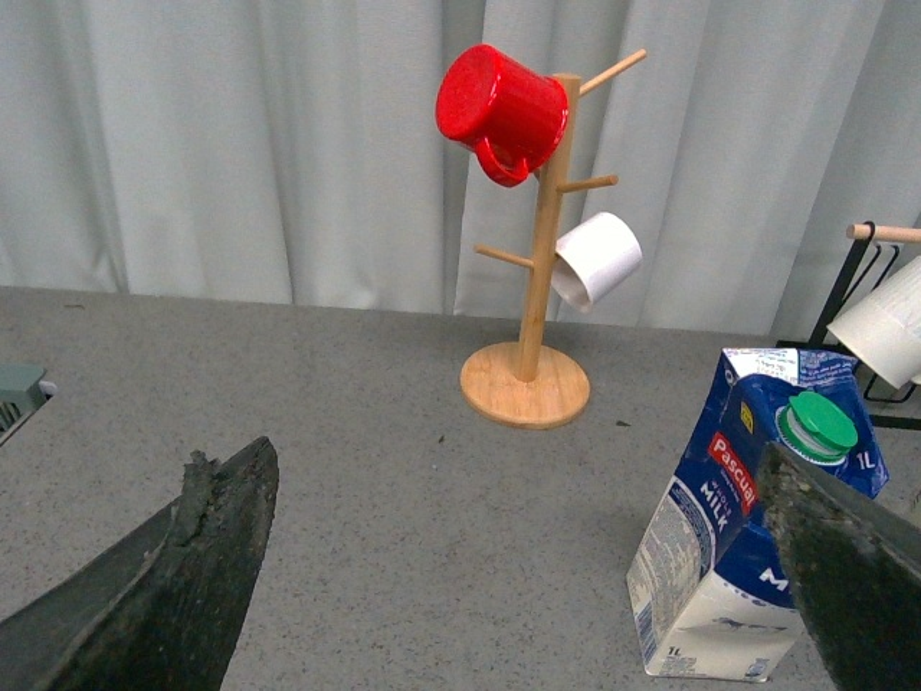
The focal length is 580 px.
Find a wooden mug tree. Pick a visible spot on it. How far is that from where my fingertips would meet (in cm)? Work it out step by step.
Where the fingertips would meet: at (518, 458), depth: about 10.2 cm
Wooden mug tree: at (523, 385), depth: about 56.9 cm
Ahead = object depth - fingertip depth = 56.9 - 10.2 = 46.7 cm
Right of the fingertips: about 5.2 cm
Down from the fingertips: about 1.3 cm
Total distance = sqrt(ahead^2 + right^2 + down^2) = sqrt(46.7^2 + 5.2^2 + 1.3^2) = 47.0 cm
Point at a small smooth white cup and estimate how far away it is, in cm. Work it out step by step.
Location: (599, 252)
Edges: (569, 232), (615, 285)
Size in the image = sqrt((615 - 569)^2 + (285 - 232)^2) = 70 px
Physical size: about 6.3 cm
Depth = focal length * physical size / size in the image = 580 * 6.3 / 70 = 52.2 cm
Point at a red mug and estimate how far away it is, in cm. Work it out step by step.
Location: (507, 111)
Edges: (445, 77), (553, 149)
Size in the image = sqrt((553 - 445)^2 + (149 - 77)^2) = 130 px
Physical size: about 9.2 cm
Depth = focal length * physical size / size in the image = 580 * 9.2 / 130 = 41.0 cm
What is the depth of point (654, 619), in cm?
35.0
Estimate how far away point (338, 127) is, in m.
0.59
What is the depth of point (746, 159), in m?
0.58
